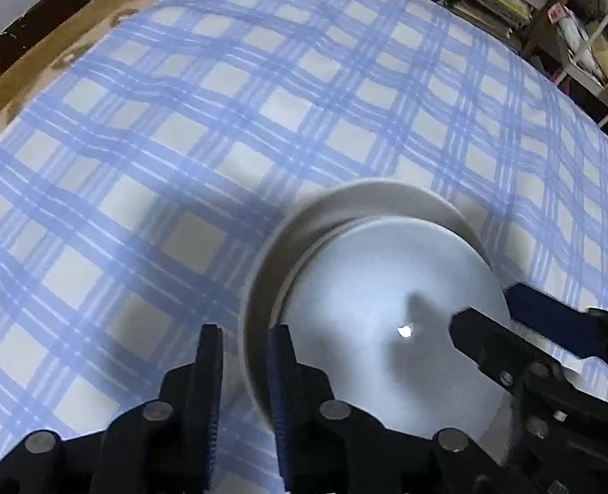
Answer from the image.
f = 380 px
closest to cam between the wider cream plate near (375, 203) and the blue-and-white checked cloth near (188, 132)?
The wider cream plate
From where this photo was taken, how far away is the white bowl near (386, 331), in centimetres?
16.1cm
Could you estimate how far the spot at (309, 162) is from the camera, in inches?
9.6in
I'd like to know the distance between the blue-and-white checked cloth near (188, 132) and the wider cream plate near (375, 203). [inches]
5.4in
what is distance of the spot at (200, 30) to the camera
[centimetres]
28.1cm
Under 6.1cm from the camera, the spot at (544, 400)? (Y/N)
N
